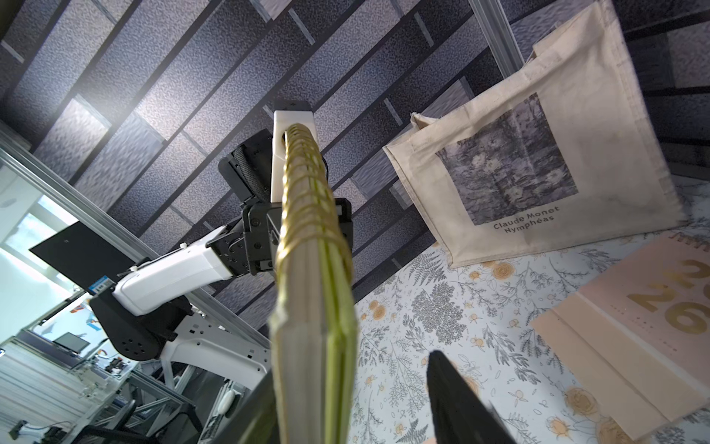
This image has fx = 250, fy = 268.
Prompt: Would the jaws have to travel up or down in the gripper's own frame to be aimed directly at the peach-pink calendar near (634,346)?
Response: down

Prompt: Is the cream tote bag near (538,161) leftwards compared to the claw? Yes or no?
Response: No

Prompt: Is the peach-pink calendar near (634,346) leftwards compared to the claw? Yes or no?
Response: No

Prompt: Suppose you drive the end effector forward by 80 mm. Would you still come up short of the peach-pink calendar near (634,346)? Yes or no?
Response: Yes

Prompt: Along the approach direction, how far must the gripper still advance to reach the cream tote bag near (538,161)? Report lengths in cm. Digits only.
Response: 33.3

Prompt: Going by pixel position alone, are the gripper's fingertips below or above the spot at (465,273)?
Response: Below

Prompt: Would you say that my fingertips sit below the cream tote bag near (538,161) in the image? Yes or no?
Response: Yes

